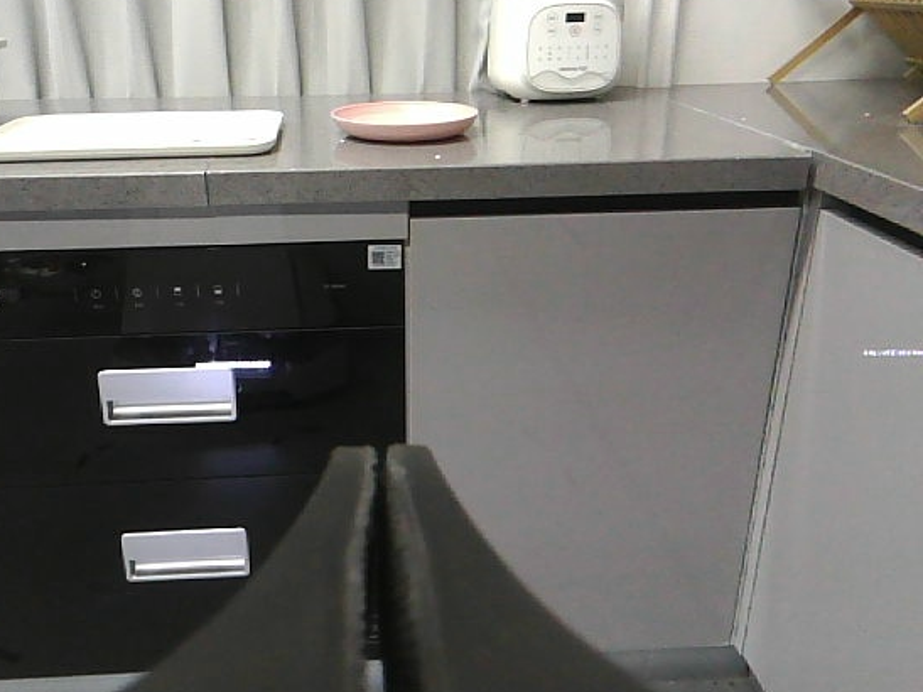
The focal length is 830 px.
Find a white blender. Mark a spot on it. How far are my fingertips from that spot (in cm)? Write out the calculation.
Where the fingertips would meet: pixel (384, 506), depth ≈ 12.0 cm
White blender: pixel (557, 5), depth ≈ 128.1 cm
Forward = object depth - fingertip depth = 128.1 - 12.0 = 116.1 cm
Right of the fingertips ≈ 26.4 cm
Down from the fingertips ≈ -47.7 cm
Straight-line distance = √(forward² + right² + down²) = √(116.1² + 26.4² + (-47.7)²) = 128.3 cm
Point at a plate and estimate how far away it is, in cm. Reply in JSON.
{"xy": [407, 127], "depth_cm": 102.3}
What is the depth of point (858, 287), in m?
0.883
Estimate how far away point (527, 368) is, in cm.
103.3
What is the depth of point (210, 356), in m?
1.019
